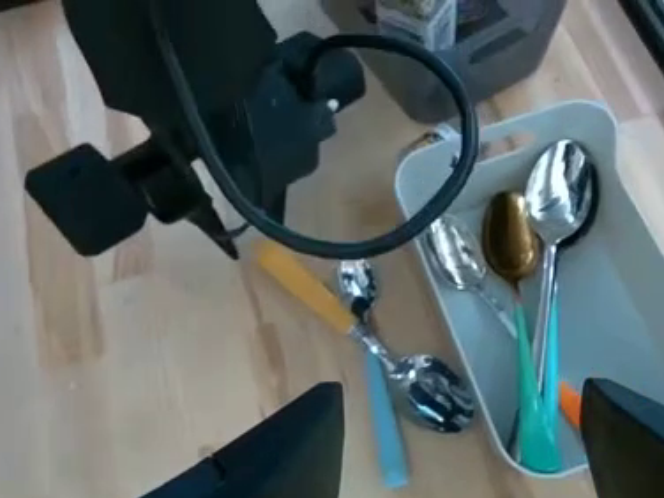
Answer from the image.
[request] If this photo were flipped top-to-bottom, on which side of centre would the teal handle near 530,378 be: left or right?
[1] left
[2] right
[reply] 2
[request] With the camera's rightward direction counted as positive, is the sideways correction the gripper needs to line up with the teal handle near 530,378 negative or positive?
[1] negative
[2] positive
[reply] 2
